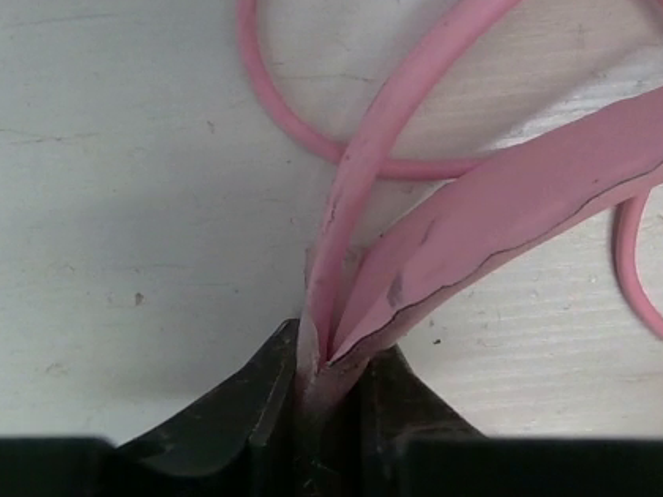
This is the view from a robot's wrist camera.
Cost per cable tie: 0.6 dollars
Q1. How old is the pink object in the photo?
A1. I can't tell its age from the photo.

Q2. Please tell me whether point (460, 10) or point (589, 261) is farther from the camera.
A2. Point (589, 261) is more distant.

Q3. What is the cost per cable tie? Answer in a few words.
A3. 0.6 dollars

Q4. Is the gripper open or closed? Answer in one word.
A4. Closed

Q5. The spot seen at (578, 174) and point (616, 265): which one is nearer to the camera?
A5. The spot seen at (578, 174), it seems.

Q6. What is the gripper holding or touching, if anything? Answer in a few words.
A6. A pink, strap-like object

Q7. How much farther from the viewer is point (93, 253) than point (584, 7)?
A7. About 2.7 centimetres further away.

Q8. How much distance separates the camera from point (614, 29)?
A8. 11.8 centimetres.

